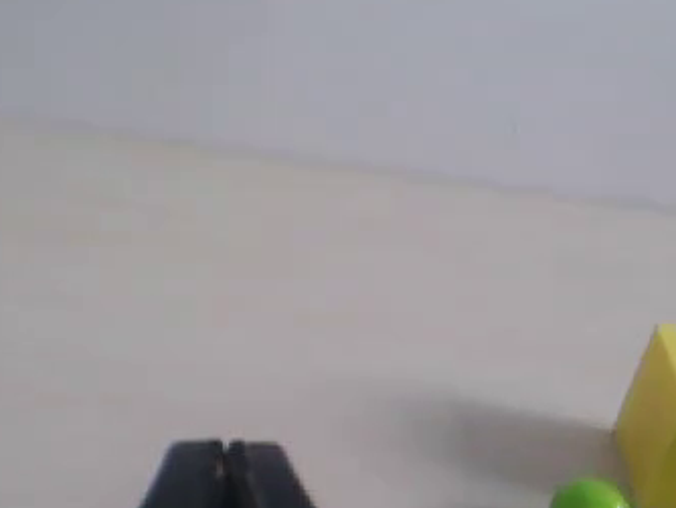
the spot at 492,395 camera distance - 0.500 meters
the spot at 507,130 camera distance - 0.685 meters
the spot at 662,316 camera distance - 0.604 meters
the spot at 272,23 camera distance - 0.633 meters
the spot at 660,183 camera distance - 0.715 meters
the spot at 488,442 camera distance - 0.466 meters
